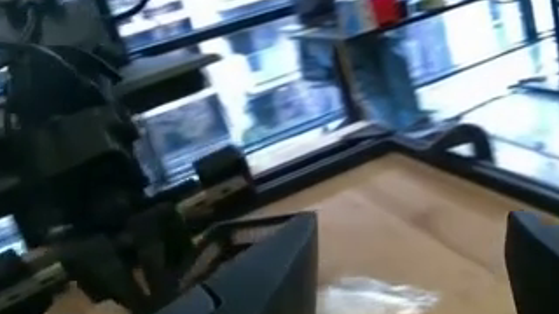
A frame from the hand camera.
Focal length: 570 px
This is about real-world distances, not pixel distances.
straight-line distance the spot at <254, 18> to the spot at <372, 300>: 3.22 m
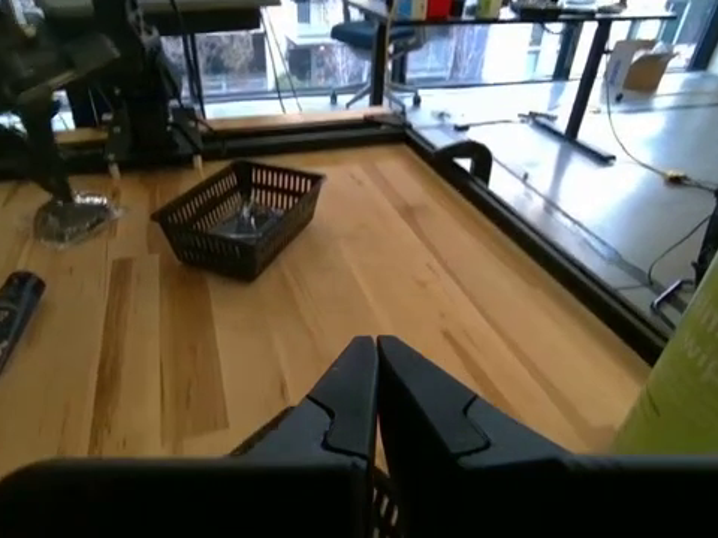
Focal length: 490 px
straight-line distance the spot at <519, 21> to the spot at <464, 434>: 2.64 m
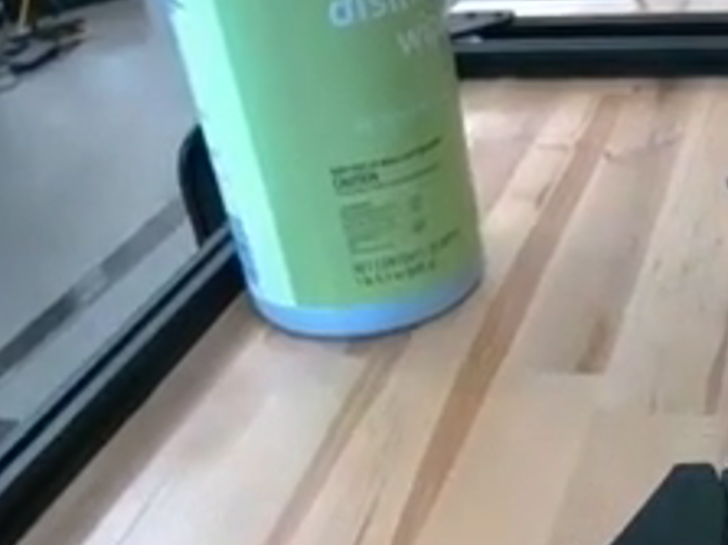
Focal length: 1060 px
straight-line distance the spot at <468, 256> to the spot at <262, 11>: 0.14 m
